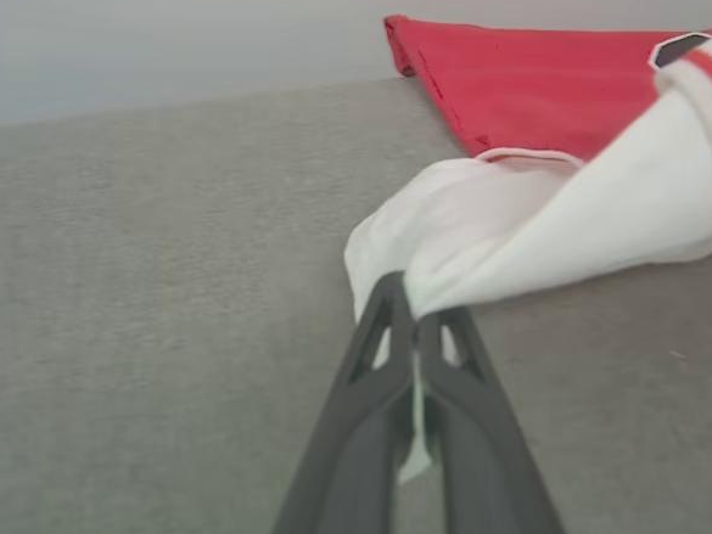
### What is the true 3D distance from the spot at <184, 475> to the spot at <565, 358>?
12.8 cm

### Please tell me the depth of the spot at <259, 384> as seen from the camera.
21.2 cm

### From where this photo was taken, how far away is the spot at <565, 358>?
20.1 cm

### Please tell me the depth of the spot at <184, 475> as seen from the camera.
20.0 cm

